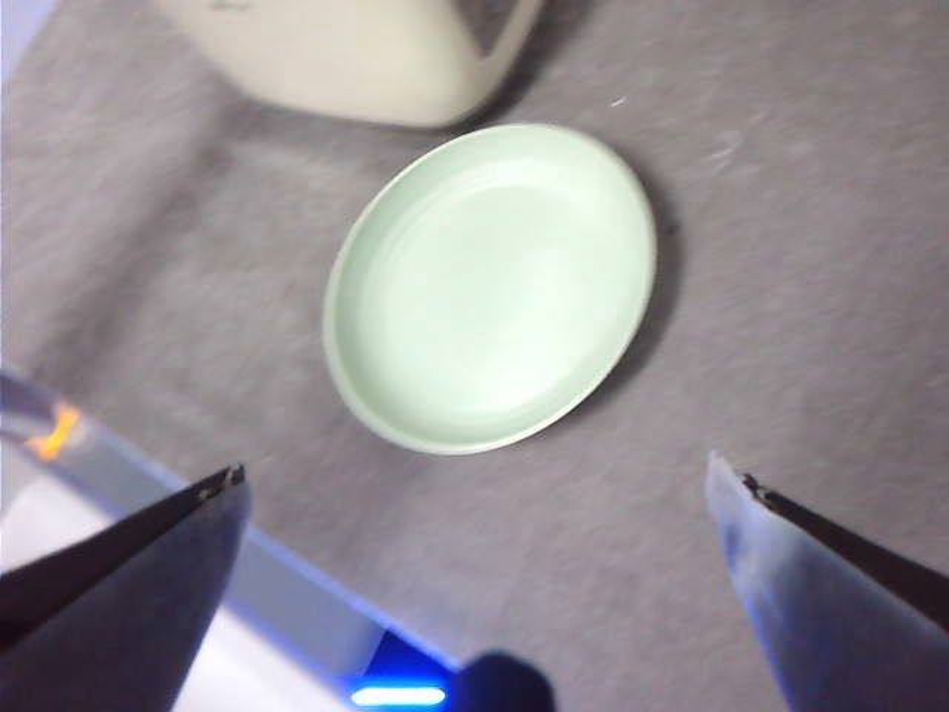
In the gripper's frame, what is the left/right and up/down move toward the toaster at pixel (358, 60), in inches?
2.9 in to the left, then 3.6 in up
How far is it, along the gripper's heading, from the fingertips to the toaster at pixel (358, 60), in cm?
~31.2 cm
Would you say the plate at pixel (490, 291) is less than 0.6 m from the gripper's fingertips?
yep
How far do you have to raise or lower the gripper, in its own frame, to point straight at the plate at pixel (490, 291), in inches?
1.4 in down
